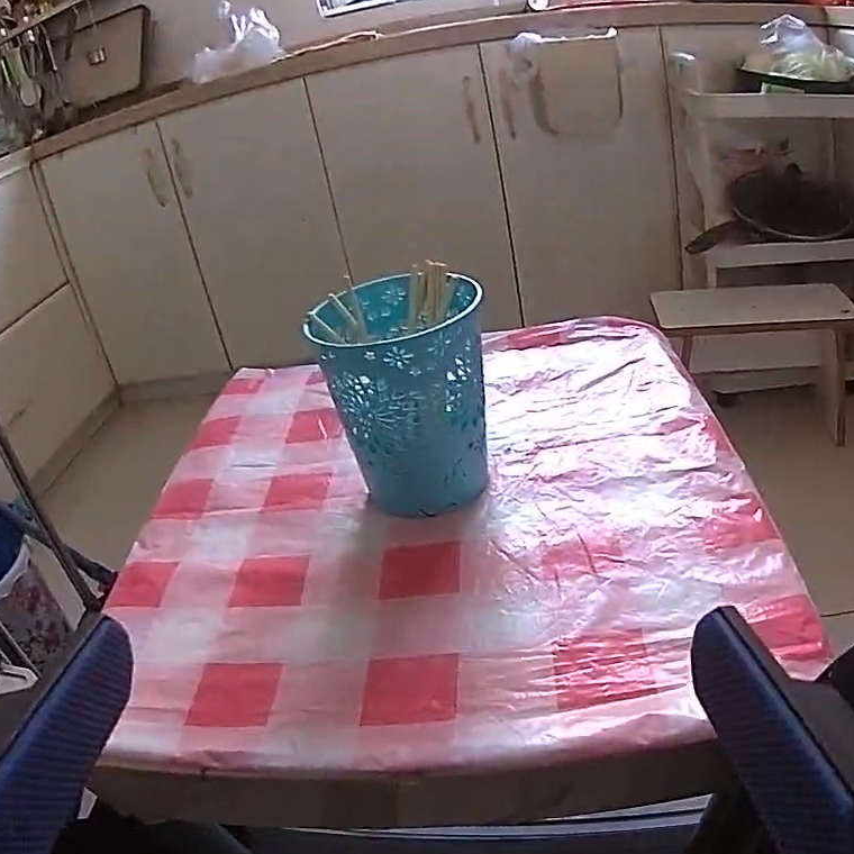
With the gripper fingers opening to 8.2 inches, is the teal perforated holder located at [406, 398] narrow enough to fit between them?
yes
For the low wooden stool located at [757, 317] to end up horizontally centred in the image, which way sideways does it need to move?
left
Hey, in this wrist-cam shot, is the teal perforated holder located at [406, 398] down or up from the red-and-white checked cloth located at [465, 575]?
up
Relative to the low wooden stool located at [757, 317], tell me if the teal perforated holder located at [406, 398] is right or left in the image.
left
Suppose the low wooden stool located at [757, 317] doesn't move. Would the teal perforated holder located at [406, 398] have to travel farther from the camera or closer to the camera to reach it?
farther
Horizontally in the photo, is the path from the low wooden stool located at [757, 317] to the red-and-white checked cloth located at [465, 575] to the right or to the left?
left
Along the camera's depth axis, is the red-and-white checked cloth located at [465, 575] closer or farther than the low wooden stool located at [757, 317]?
closer
